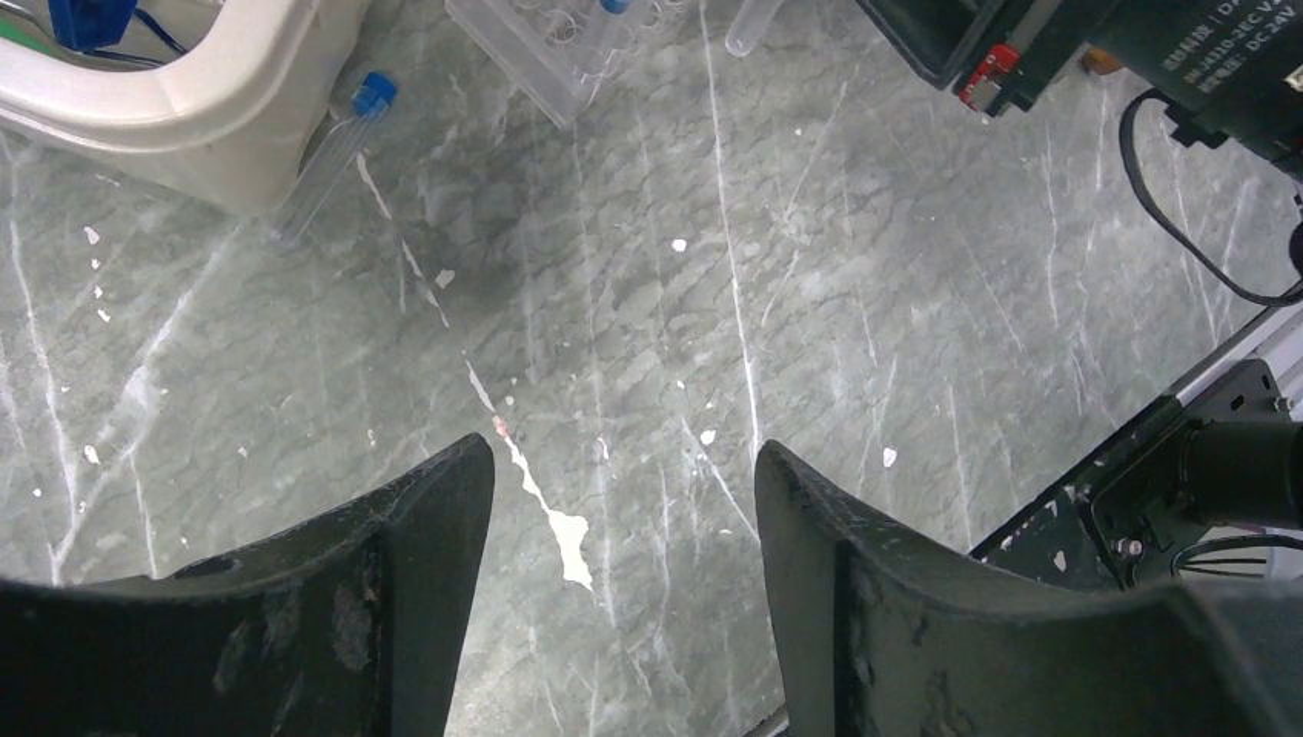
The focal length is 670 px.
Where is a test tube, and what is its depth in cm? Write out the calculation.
Position in the image: (351, 134)
Edges: (275, 243), (388, 78)
Apparent size = sqrt((388 - 275)**2 + (243 - 78)**2) = 200 px
Actual size ~ 8.3 cm
Depth = focal length * actual size / apparent size = 670 * 8.3 / 200 = 27.8 cm
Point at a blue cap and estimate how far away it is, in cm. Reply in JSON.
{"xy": [372, 99], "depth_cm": 27.4}
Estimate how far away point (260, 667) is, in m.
0.061
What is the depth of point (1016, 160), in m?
0.406
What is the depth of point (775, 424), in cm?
33.5
